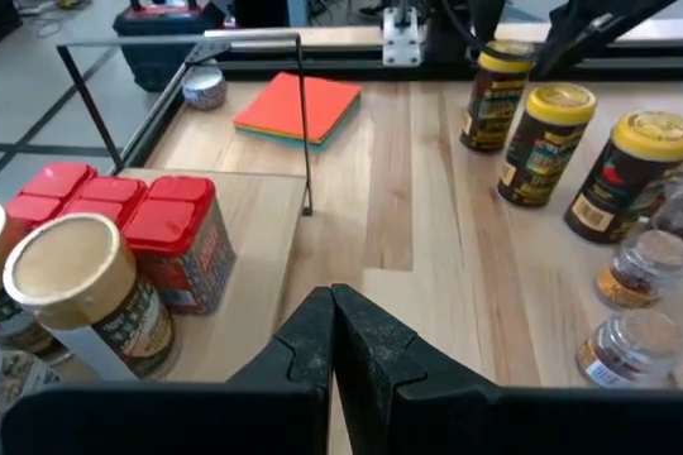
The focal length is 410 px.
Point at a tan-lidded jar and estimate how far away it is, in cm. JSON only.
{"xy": [76, 283], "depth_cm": 19.2}
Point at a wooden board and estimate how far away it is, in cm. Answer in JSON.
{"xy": [223, 336], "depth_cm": 28.9}
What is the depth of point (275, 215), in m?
0.363
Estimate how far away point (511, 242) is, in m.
0.373
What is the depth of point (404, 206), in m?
0.415
